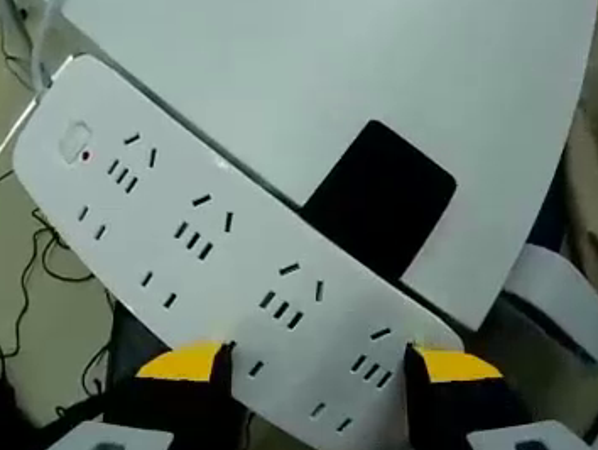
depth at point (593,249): 10.1 inches
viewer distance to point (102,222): 5.2 inches
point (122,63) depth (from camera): 6.0 inches
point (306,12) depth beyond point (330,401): 1.3 inches
